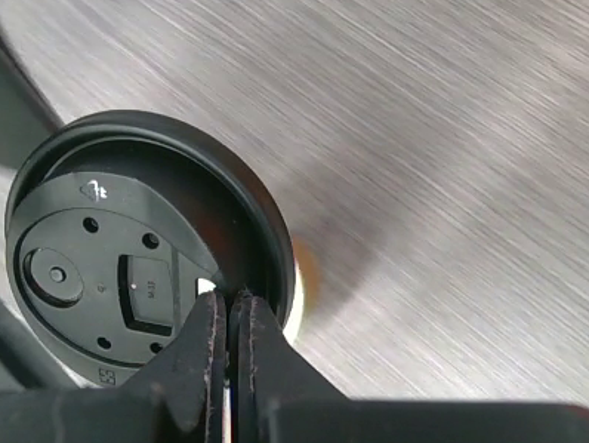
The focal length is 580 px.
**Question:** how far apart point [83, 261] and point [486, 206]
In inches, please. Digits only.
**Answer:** 10.4

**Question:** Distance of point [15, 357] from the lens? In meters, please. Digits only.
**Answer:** 0.462

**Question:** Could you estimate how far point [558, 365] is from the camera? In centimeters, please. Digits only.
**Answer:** 34.1

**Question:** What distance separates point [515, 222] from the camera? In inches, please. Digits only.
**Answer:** 13.7

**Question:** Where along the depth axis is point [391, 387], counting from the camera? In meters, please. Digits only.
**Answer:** 0.368

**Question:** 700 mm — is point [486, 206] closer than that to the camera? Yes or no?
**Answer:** Yes

